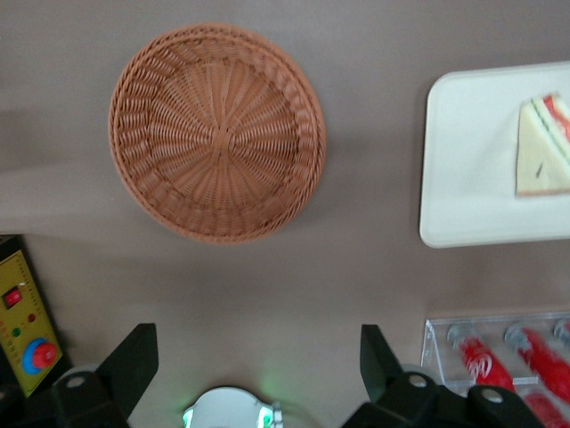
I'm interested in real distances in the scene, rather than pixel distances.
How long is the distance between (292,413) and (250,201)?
19.44 inches

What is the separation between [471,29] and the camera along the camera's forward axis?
0.457m

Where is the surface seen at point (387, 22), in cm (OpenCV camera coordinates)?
(13.3, -26.0, 45.5)

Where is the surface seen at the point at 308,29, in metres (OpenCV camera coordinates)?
(0.028, -0.252, 0.460)

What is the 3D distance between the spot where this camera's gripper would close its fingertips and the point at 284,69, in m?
0.352

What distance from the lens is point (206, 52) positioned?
44.4 centimetres

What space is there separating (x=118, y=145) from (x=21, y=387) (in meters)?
0.440

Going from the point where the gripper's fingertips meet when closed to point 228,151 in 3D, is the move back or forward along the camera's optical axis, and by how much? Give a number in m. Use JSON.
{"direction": "forward", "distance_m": 0.344}

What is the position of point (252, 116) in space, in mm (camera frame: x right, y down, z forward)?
(-49, -144, 487)

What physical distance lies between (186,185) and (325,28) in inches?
11.76

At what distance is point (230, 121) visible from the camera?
1.607 ft

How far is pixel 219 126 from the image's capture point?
0.493 meters

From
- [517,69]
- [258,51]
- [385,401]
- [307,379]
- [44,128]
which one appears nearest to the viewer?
[385,401]

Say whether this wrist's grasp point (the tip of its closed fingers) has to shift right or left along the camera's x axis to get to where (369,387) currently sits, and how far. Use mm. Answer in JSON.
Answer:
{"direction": "right", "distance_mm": 43}

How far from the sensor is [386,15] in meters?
0.452

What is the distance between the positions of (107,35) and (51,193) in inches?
10.41

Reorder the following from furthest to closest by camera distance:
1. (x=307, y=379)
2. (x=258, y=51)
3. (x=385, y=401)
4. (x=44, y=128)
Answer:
(x=307, y=379)
(x=44, y=128)
(x=258, y=51)
(x=385, y=401)

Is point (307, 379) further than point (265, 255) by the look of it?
Yes

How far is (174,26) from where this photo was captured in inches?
18.11

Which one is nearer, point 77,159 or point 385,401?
point 385,401

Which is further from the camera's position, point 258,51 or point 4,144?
point 4,144

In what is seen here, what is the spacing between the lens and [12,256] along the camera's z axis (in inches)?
22.01

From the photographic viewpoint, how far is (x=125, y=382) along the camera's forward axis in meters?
0.118

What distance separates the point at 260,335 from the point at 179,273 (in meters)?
0.195

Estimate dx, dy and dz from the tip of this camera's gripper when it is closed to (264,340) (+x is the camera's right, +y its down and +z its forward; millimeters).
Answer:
(-33, 181, 499)

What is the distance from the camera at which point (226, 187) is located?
1.743 ft

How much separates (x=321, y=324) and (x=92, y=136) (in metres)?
0.497
